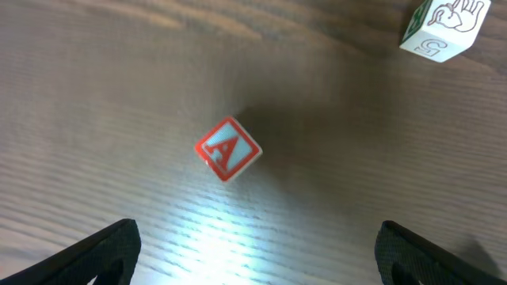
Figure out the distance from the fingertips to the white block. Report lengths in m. 0.160 meters.
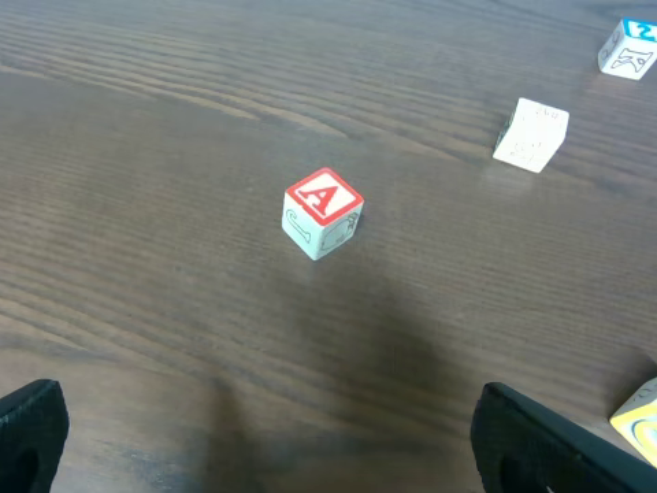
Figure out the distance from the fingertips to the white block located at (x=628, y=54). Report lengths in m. 0.406 meters.
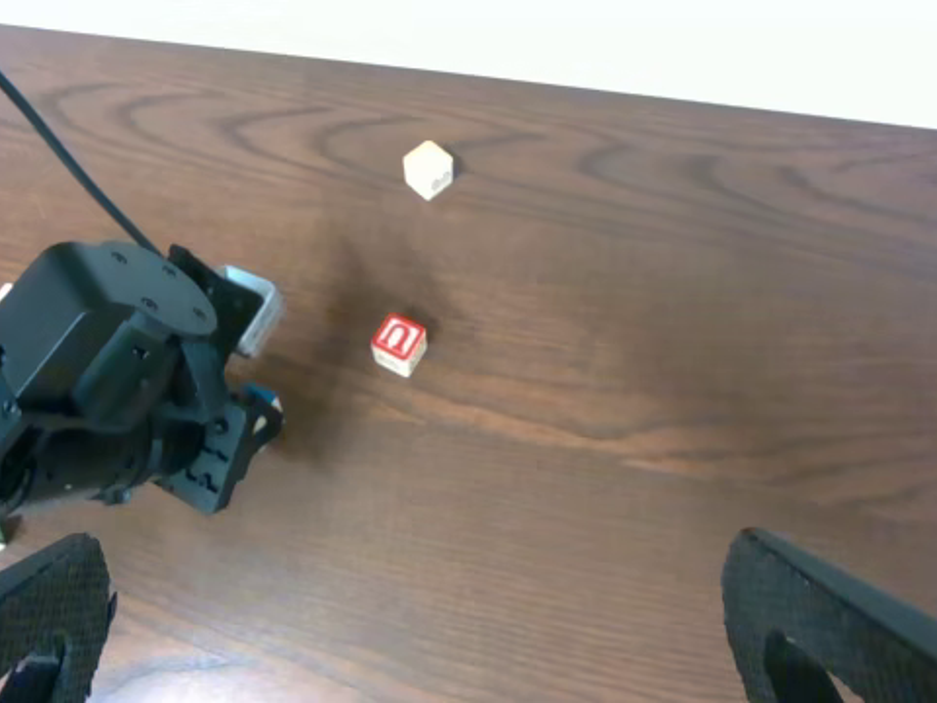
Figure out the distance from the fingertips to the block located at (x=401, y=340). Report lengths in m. 0.364 meters.
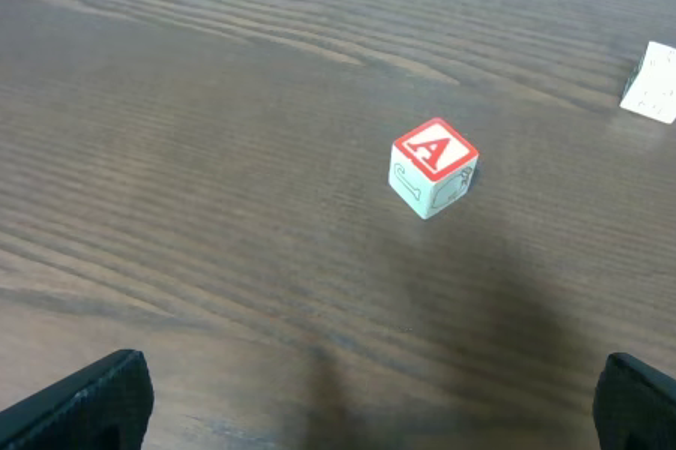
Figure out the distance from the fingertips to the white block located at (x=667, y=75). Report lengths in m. 0.255 meters.
